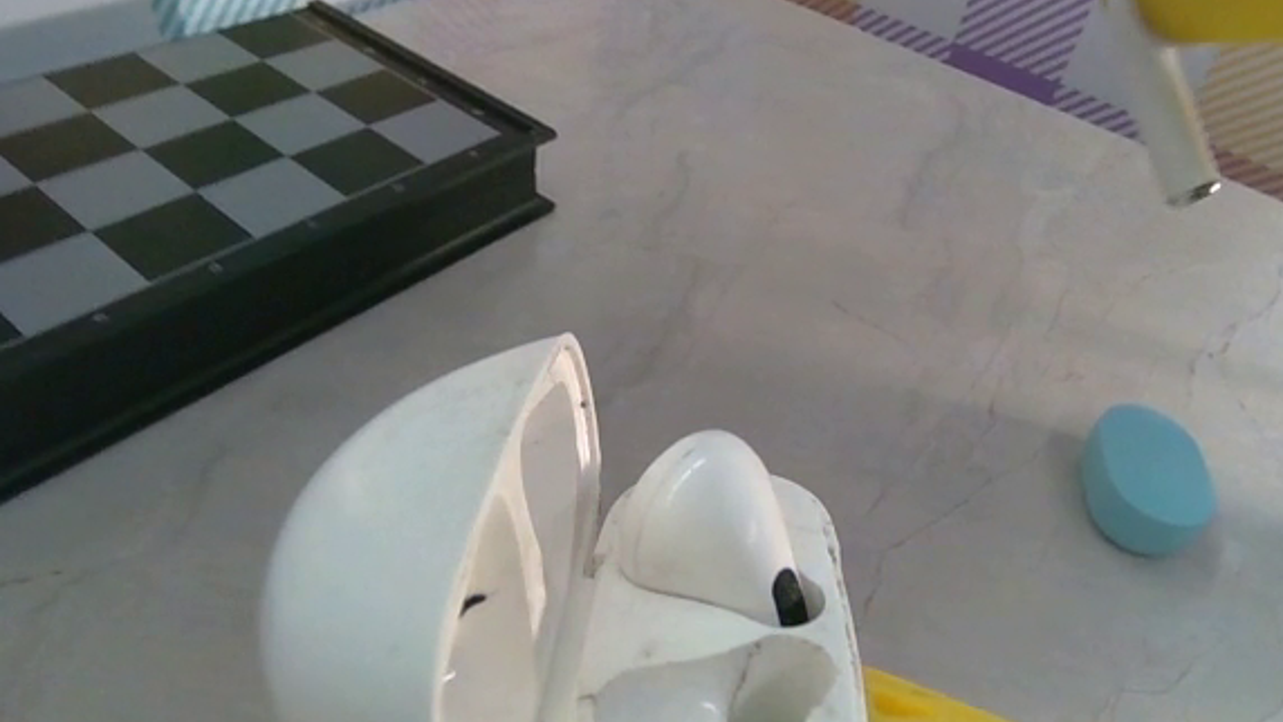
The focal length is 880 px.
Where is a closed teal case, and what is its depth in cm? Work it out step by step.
Location: (1149, 483)
Endpoints: (1133, 404), (1161, 556)
Apparent size = √((1161 − 1133)² + (556 − 404)²) = 155 px
Physical size ≈ 6.1 cm
Depth = focal length × physical size ÷ apparent size = 880 × 6.1 ÷ 155 = 34.6 cm
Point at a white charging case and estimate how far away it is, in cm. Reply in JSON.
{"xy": [674, 720], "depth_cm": 5.9}
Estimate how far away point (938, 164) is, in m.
0.514
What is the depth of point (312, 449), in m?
0.310
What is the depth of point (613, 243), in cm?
41.9
